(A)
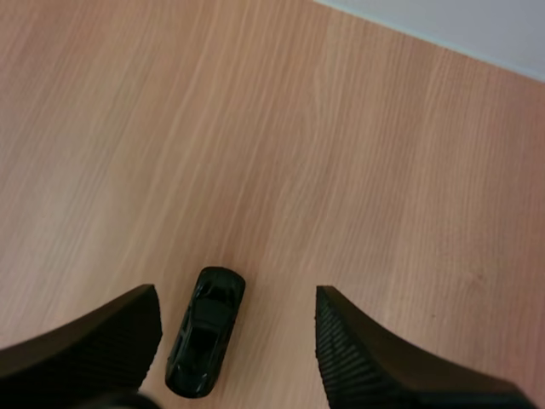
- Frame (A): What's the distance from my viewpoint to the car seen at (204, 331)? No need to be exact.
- 18 cm.
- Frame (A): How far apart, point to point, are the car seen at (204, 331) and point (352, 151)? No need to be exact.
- 15 cm.
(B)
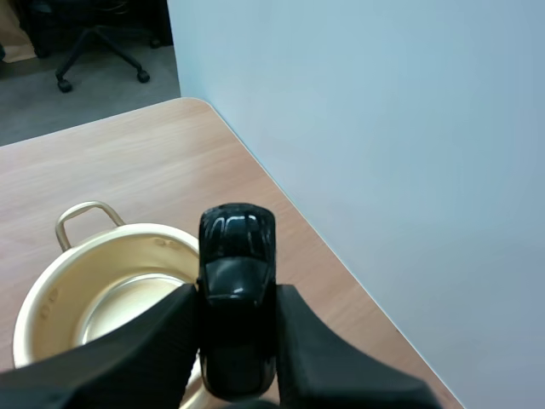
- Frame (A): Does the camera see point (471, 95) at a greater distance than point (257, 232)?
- Yes.
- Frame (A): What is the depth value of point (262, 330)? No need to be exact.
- 20 cm.
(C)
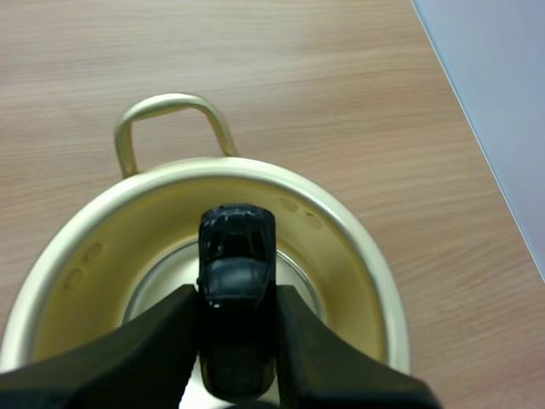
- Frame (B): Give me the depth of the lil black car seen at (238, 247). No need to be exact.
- 11 cm.
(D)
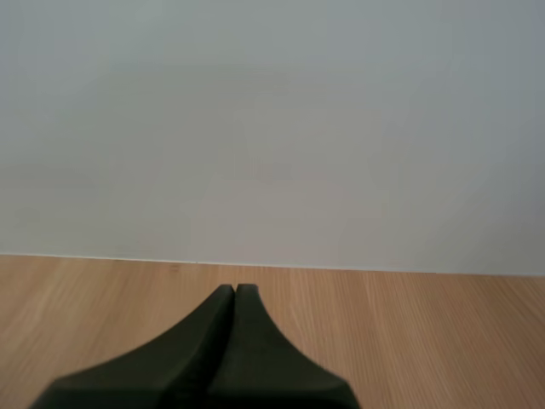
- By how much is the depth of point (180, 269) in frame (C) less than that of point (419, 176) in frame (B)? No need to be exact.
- 4 cm.
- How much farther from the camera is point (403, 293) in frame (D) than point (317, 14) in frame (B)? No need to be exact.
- 10 cm.
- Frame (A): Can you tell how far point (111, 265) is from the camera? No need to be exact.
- 19 cm.
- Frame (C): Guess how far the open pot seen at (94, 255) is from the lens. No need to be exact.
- 15 cm.
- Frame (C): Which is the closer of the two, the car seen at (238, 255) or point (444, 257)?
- The car seen at (238, 255).
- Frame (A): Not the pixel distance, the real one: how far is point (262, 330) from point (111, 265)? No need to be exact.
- 10 cm.
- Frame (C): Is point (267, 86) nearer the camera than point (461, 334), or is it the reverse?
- Point (461, 334).
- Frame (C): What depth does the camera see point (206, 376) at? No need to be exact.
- 12 cm.
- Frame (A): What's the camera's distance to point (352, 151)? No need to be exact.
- 22 cm.
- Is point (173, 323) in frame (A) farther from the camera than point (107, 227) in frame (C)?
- Yes.
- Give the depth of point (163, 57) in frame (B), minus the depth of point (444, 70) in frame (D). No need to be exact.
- 162 cm.
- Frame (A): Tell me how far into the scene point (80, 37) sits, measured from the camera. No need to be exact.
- 21 cm.
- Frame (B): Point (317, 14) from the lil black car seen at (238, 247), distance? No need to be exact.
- 23 cm.
